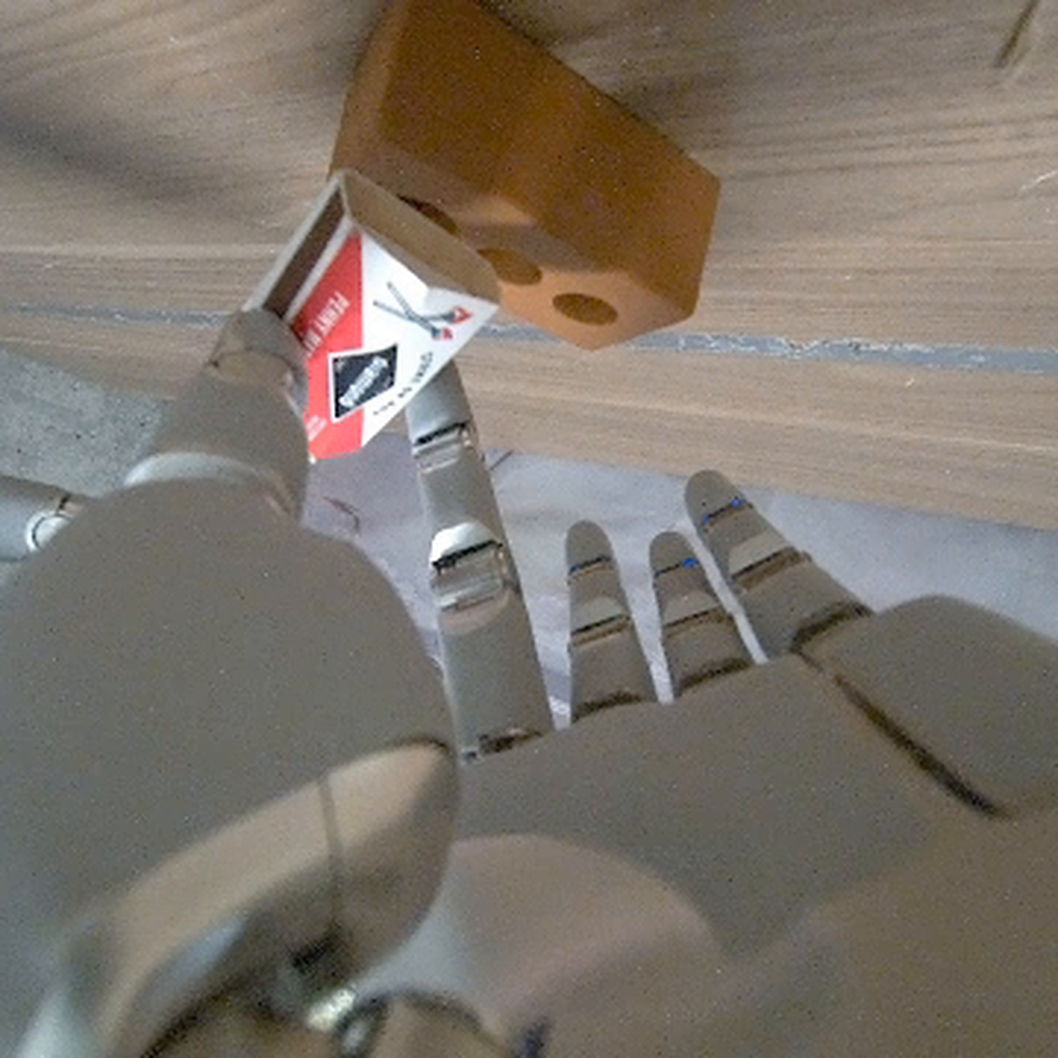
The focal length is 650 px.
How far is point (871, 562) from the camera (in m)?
0.490
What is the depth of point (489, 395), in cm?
45.9
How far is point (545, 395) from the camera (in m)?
0.427
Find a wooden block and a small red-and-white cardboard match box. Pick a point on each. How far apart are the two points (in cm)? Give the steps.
Wooden block: at (483, 130), depth ≈ 15.5 cm
Small red-and-white cardboard match box: at (380, 289), depth ≈ 11.5 cm
Offset across the image ≈ 5.2 cm
Depth offset = 15.5 − 11.5 = 4.0 cm
Straight-line distance = √(offset across the image² + depth offset²) = √(5.2² + 4.0²) = 6.6 cm
